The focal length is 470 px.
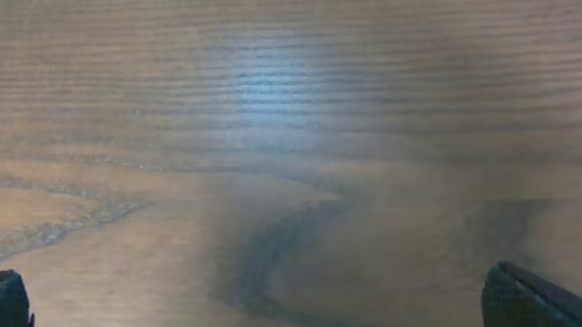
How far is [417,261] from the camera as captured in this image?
0.182 meters

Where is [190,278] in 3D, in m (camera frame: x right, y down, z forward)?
(-0.038, 0.043, 0.178)

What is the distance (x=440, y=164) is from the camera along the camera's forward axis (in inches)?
7.78

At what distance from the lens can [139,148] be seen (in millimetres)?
198

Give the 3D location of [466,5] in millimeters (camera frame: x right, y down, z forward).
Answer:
(84, -77, 230)

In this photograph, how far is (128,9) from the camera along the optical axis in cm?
22.8

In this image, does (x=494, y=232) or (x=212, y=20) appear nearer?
(x=494, y=232)

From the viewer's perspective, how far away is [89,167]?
0.636 feet

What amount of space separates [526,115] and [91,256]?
0.188 meters

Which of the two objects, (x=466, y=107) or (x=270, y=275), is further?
(x=466, y=107)

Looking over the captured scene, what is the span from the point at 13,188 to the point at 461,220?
0.182 meters

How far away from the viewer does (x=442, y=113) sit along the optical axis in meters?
0.207

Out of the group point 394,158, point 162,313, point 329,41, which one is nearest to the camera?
point 162,313

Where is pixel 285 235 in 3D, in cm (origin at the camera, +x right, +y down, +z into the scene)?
(-0.2, 2.8, 18.5)

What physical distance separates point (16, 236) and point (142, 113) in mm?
72

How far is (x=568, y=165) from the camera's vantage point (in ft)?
0.650

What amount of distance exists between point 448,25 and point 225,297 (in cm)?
15.9

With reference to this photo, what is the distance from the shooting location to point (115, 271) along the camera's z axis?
0.583 ft

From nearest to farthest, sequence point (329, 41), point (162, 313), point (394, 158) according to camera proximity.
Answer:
1. point (162, 313)
2. point (394, 158)
3. point (329, 41)

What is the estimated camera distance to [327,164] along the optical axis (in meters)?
0.197

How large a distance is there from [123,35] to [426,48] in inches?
5.70

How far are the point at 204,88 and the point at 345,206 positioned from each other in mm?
81

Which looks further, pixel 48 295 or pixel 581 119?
pixel 581 119
